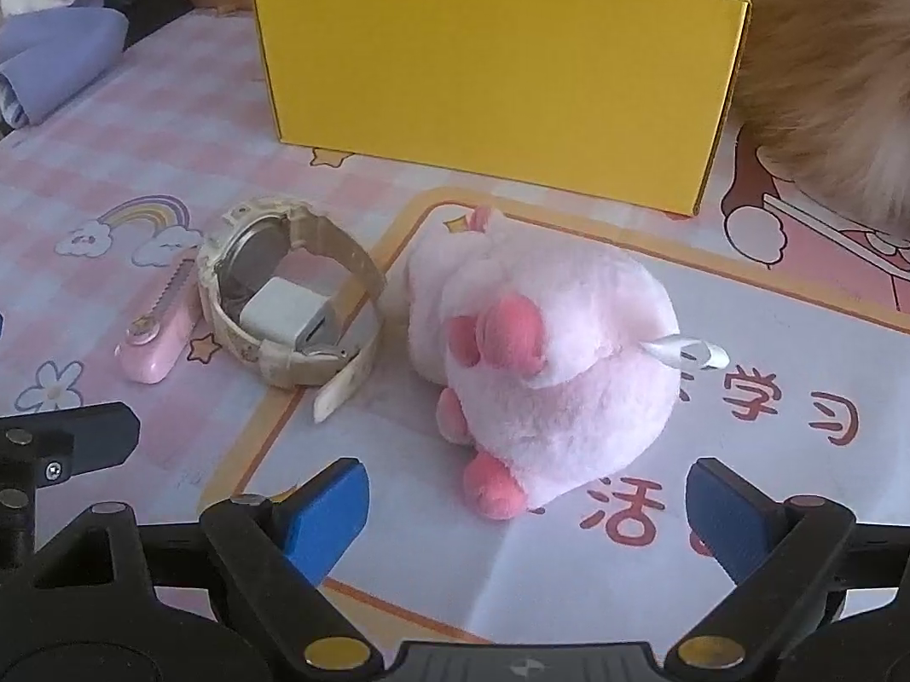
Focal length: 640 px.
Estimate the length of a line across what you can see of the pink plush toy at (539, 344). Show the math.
Real size ≈ 7.5 cm
Endpoints: (441, 384), (666, 294)
Apparent size = √((666 - 441)² + (384 - 294)²) = 242 px
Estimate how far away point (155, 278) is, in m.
0.267
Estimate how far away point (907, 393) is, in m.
0.243
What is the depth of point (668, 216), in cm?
31.1
